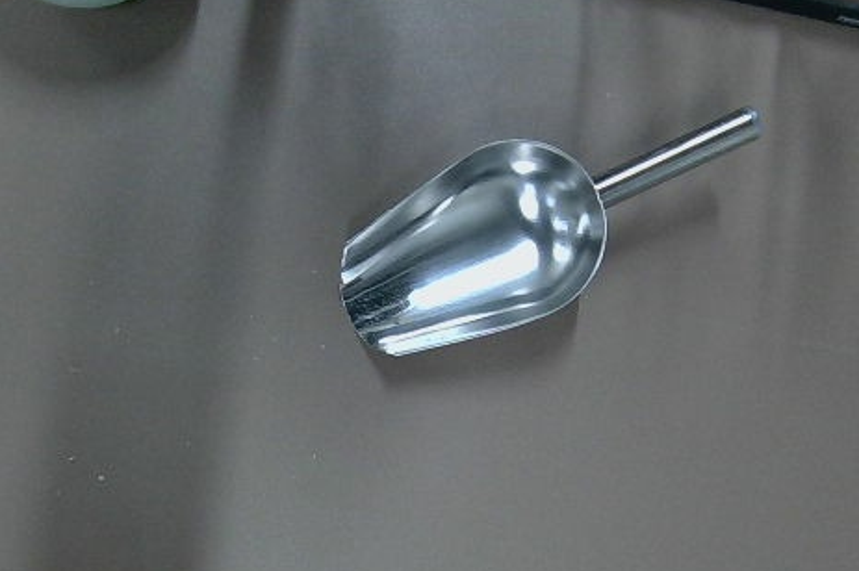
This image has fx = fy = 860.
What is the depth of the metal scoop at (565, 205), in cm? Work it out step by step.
Physical size: about 24.1 cm
Opposite edges: (349, 313), (754, 111)
Apparent size = sqrt((754 - 349)^2 + (313 - 111)^2) = 453 px
Depth = focal length * physical size / apparent size = 860 * 24.1 / 453 = 45.8 cm
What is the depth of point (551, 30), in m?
0.51
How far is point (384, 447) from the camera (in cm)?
49.1
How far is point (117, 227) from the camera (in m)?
0.49
